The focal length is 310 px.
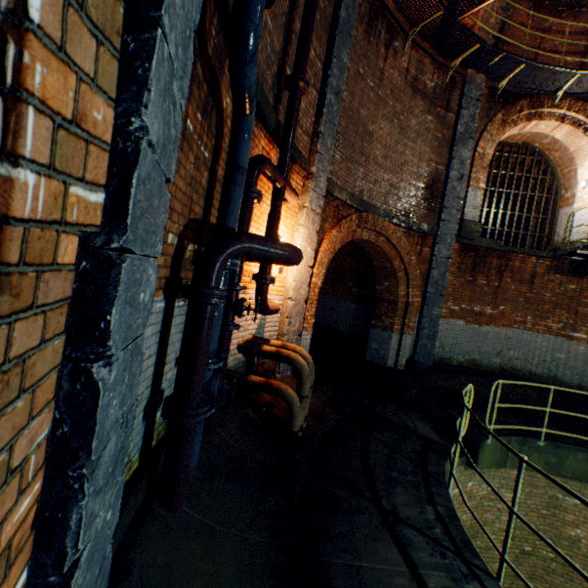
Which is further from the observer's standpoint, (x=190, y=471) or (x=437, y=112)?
(x=437, y=112)

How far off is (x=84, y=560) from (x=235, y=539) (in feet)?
6.43

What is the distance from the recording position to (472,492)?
6886 millimetres

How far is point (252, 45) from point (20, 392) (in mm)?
2565

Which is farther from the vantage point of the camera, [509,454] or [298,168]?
[509,454]

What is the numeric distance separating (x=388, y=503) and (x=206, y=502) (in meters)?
2.23

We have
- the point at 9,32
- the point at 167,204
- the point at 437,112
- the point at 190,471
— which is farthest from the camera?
the point at 437,112

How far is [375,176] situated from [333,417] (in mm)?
6331

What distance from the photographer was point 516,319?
33.0 feet

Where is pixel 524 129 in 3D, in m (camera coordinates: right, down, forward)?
(7.84, -5.61, 10.43)

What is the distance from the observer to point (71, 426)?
42.3 inches

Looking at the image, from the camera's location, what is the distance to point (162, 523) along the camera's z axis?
255 cm

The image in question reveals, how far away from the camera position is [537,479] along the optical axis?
714 centimetres

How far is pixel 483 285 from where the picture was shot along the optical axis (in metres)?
10.1

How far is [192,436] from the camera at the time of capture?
2734 mm

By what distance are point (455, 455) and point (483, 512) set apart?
4.42 meters

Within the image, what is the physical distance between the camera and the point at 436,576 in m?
2.92

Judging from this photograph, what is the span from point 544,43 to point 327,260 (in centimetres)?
1032

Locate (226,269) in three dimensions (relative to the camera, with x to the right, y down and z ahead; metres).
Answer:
(-0.68, -0.26, 3.18)

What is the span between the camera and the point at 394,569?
292 cm

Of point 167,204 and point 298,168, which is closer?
point 167,204

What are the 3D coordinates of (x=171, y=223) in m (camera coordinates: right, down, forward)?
(-0.96, -0.56, 2.48)

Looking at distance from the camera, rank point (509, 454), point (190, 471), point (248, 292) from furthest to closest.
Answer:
point (509, 454) > point (248, 292) > point (190, 471)
